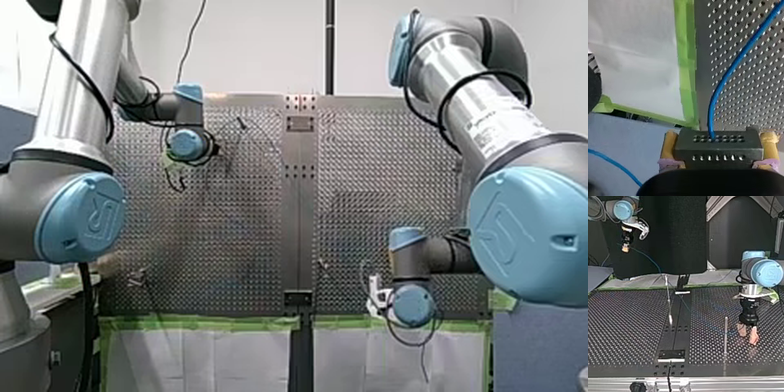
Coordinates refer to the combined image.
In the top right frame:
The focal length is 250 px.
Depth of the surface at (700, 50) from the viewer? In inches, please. About 19.8 inches
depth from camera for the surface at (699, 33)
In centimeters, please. About 47.5 centimeters
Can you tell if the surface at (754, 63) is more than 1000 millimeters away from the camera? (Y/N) N
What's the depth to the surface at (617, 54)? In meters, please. About 0.636 meters
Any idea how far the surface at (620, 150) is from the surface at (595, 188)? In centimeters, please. About 31.7 centimeters
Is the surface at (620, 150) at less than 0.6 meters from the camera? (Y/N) N
